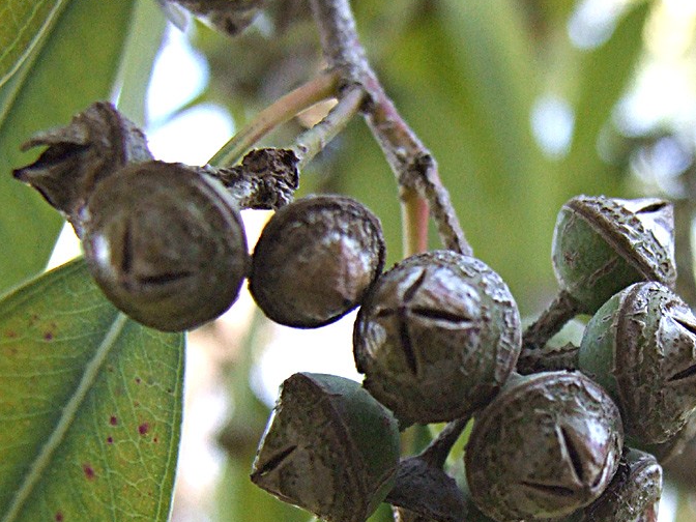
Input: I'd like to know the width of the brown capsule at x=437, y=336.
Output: 10 millimeters
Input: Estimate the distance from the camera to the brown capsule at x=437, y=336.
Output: 102 millimeters
